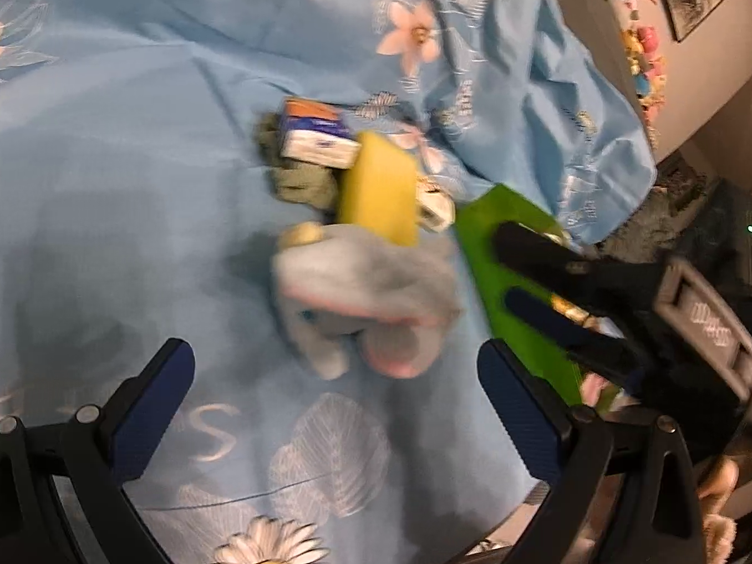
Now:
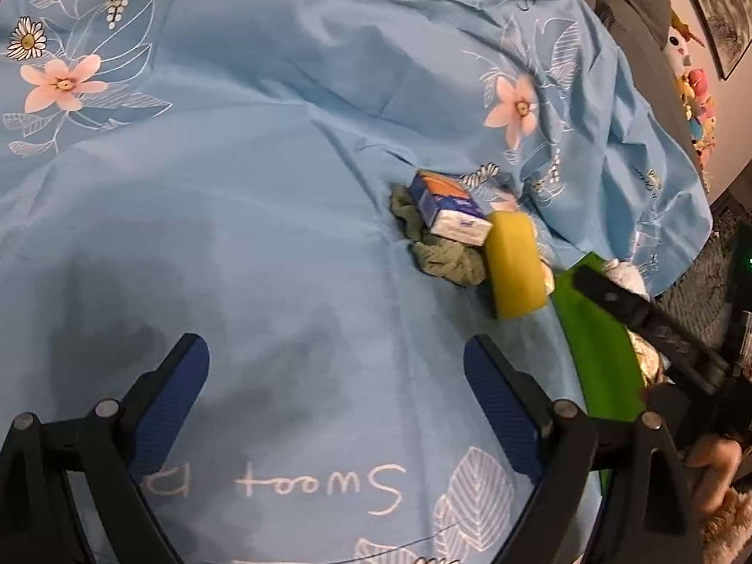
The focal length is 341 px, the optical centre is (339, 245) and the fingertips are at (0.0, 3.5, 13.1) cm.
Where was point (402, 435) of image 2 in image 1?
[234, 372]
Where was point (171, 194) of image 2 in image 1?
[39, 140]
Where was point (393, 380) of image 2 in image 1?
[229, 311]
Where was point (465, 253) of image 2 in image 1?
[330, 177]
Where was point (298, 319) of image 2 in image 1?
[132, 248]
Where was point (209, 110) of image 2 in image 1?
[89, 58]
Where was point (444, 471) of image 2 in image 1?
[287, 417]
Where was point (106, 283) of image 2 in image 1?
out of view
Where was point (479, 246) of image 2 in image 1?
[346, 169]
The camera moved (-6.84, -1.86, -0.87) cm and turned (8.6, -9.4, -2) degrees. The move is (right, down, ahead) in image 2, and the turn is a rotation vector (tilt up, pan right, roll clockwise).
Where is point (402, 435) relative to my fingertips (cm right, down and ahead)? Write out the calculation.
In image 1: (234, 372)
Lens distortion: too large to triangulate
Depth by eye ≈ 17.4 cm
Right of the camera ≈ 3.7 cm
Down from the camera ≈ 11.1 cm
From the fingertips = (right, down, depth) − fingertips = (3.7, 11.1, 17.4) − (0.0, 3.5, 13.1) = (3.7, 7.6, 4.3) cm
If I closed now, would that point be between the fingertips? no
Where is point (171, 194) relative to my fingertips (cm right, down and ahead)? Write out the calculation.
In image 1: (39, 140)
Lens distortion: too large to triangulate
Depth by eye ≈ 20.8 cm
Right of the camera ≈ -11.3 cm
Down from the camera ≈ -3.4 cm
From the fingertips = (right, down, depth) − fingertips = (-11.3, -3.4, 20.8) − (0.0, 3.5, 13.1) = (-11.3, -6.9, 7.7) cm
If I closed now, would that point be between the fingertips? no
